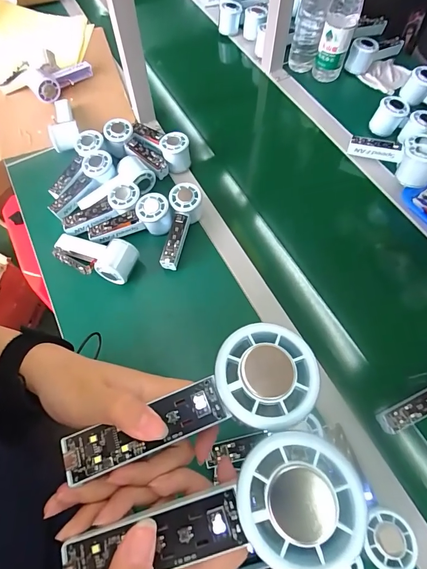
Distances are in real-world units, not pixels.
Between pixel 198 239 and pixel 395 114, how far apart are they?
463 mm

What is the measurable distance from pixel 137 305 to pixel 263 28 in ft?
2.32

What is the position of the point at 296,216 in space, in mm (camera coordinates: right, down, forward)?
(291, -241, 1218)

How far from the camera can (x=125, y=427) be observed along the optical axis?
0.20 m

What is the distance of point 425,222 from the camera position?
2.017ft

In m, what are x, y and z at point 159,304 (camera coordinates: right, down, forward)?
(-0.113, 0.040, 0.719)

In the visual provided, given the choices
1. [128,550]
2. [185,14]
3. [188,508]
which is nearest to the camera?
[128,550]

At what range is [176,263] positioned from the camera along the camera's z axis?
0.59 m

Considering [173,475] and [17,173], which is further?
[17,173]

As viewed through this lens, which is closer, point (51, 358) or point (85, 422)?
point (85, 422)

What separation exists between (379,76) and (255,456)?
93.4 centimetres

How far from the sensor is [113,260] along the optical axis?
547mm

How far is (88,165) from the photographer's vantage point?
0.63 meters

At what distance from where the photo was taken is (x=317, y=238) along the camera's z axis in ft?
3.94

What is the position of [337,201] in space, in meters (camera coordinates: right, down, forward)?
(0.376, -0.256, 1.059)

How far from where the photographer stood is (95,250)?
58.3 centimetres

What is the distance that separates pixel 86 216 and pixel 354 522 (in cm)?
57.3

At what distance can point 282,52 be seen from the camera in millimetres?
811

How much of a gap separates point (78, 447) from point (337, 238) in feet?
3.55

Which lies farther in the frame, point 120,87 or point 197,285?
point 120,87

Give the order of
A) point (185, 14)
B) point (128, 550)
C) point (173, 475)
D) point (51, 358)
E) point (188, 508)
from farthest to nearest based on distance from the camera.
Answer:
point (185, 14)
point (51, 358)
point (173, 475)
point (188, 508)
point (128, 550)

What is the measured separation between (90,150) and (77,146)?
3.4 centimetres

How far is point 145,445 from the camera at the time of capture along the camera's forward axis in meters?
0.20
